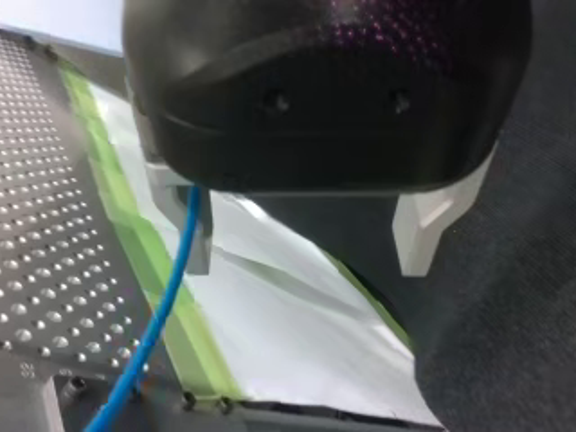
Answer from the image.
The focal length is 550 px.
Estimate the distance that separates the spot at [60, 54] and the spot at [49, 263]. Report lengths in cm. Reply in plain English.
Between the spot at [60, 54] and the spot at [49, 263], the distance is 57 centimetres.
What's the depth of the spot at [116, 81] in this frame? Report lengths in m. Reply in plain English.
The spot at [116, 81] lies at roughly 0.89 metres from the camera.
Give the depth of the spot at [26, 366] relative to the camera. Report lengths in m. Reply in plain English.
Relative to the camera, the spot at [26, 366] sits at a depth of 0.26 metres.
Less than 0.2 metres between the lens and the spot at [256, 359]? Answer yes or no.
No
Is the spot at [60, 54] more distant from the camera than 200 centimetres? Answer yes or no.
No
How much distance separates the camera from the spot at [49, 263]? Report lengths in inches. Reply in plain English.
The camera is separated from the spot at [49, 263] by 13 inches.
